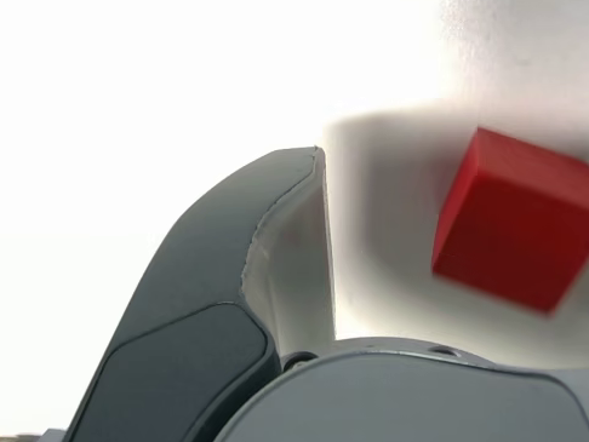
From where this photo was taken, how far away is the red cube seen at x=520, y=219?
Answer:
It's 125 millimetres away.
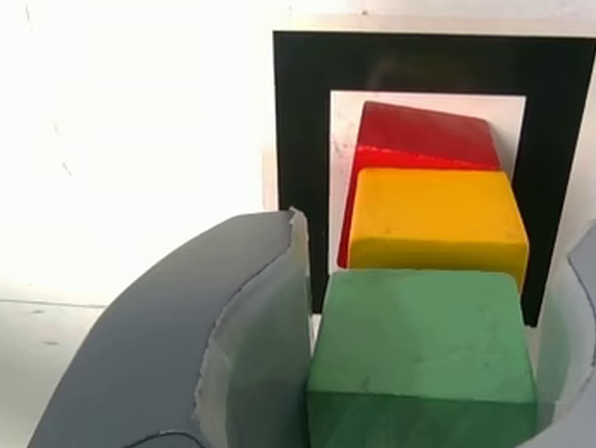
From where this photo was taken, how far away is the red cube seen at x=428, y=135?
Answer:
It's 200 millimetres away.
